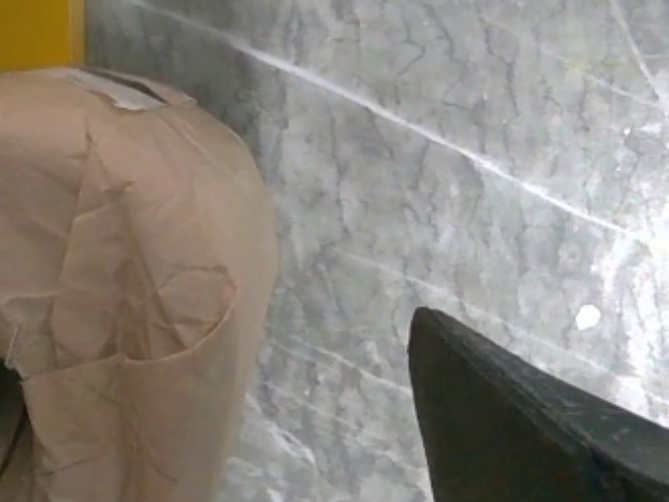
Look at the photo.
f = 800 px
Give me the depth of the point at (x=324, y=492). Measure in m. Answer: It's about 0.27m away.
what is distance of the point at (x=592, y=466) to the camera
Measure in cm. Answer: It's 9cm away.
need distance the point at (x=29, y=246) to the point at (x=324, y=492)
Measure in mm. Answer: Straight line: 182mm.
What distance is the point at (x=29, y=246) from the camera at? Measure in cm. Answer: Roughly 11cm from the viewpoint.
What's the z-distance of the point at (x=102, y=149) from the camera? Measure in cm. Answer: Roughly 11cm.
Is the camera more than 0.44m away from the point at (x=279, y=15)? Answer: no
